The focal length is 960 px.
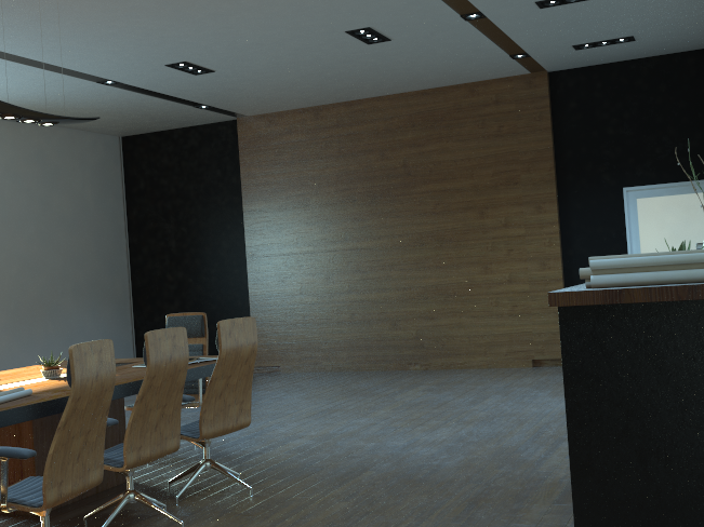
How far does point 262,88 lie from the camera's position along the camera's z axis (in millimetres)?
11773

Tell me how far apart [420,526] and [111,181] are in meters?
10.5

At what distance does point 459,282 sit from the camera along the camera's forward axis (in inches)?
497

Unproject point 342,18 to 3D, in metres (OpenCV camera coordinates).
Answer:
(-0.09, -2.27, 8.88)

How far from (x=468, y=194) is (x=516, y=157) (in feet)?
2.53

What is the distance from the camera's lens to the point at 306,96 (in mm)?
12584

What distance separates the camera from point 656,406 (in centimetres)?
360

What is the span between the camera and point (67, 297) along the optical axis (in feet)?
43.4

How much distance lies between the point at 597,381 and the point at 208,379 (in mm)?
4526

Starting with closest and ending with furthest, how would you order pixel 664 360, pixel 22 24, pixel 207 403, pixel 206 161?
pixel 664 360 < pixel 207 403 < pixel 22 24 < pixel 206 161

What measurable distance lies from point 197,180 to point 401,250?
3394 millimetres

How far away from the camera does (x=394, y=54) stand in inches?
415

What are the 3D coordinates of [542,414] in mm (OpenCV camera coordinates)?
(1666, 1325, 8551)

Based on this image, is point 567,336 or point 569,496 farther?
point 569,496

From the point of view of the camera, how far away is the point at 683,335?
3.56 metres

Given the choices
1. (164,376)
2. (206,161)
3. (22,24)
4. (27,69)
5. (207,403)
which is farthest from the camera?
(206,161)

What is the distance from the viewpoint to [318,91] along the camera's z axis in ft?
40.3

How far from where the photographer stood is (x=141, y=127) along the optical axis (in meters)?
14.0

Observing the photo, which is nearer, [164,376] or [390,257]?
[164,376]

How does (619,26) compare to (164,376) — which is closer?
(164,376)

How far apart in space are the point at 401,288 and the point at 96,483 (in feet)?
27.9

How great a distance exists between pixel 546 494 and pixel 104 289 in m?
9.72

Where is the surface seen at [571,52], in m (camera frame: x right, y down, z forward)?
(2.52, -2.43, 11.20)
